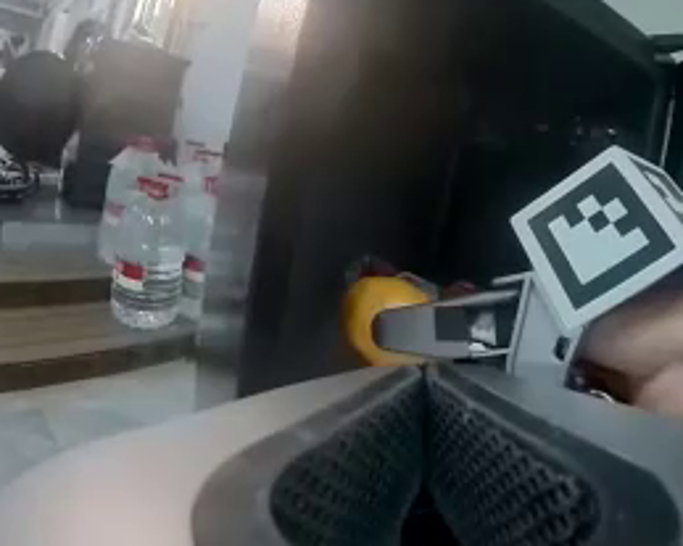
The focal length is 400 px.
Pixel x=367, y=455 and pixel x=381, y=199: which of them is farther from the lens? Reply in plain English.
Of pixel x=367, y=455 and pixel x=381, y=199, the more distant from the viewpoint is pixel x=381, y=199.
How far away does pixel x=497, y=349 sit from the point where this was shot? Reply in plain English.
Looking through the camera, pixel x=497, y=349 is about 20 cm away.
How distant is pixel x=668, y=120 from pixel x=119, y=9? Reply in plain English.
The distance from pixel x=119, y=9 to pixel x=668, y=120 is 592 cm.
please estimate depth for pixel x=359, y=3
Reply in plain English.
The distance between the camera and pixel x=359, y=3 comes out to 19 cm.
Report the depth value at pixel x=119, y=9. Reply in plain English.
In camera coordinates, pixel x=119, y=9 has a depth of 418 cm.
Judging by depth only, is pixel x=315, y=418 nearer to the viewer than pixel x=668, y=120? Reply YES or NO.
YES
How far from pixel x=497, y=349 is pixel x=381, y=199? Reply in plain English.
In the real scene, pixel x=381, y=199 and pixel x=497, y=349 are separated by 41 cm, point to point.
